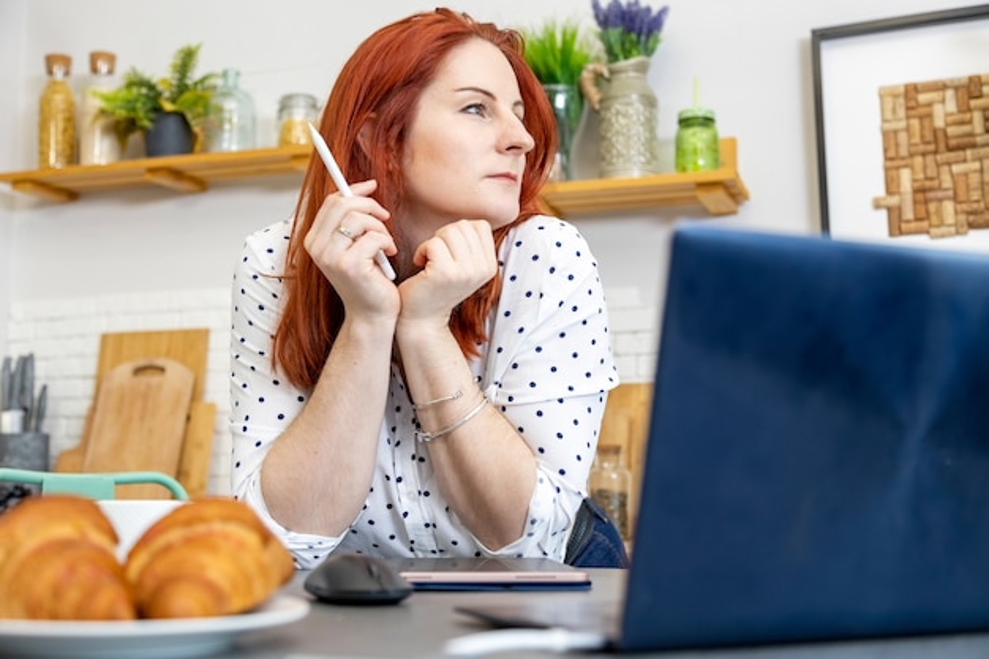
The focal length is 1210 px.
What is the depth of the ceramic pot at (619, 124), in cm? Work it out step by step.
Edge pixels: (615, 61), (635, 177)
Real size parallel to the image plane ≈ 28.3 cm
Apparent size = sqrt((635 - 615)^2 + (177 - 61)^2) = 118 px
Depth = focal length * real size / apparent size = 1210 * 28.3 / 118 = 290.2 cm
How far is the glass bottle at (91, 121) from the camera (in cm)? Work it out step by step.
Edge pixels: (101, 51), (100, 164)
Real size parallel to the image plane ≈ 32.0 cm
Apparent size = sqrt((101 - 100)^2 + (164 - 51)^2) = 113 px
Depth = focal length * real size / apparent size = 1210 * 32.0 / 113 = 342.7 cm
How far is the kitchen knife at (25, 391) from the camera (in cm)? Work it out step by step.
Edge pixels: (25, 355), (25, 428)
Real size parallel to the image plane ≈ 20.6 cm
Apparent size = 428 - 355 = 73 px
Depth = focal length * real size / apparent size = 1210 * 20.6 / 73 = 341.5 cm
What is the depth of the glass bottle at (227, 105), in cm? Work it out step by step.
Edge pixels: (229, 68), (229, 151)
Real size parallel to the image plane ≈ 22.3 cm
Apparent size = 151 - 68 = 83 px
Depth = focal length * real size / apparent size = 1210 * 22.3 / 83 = 325.1 cm
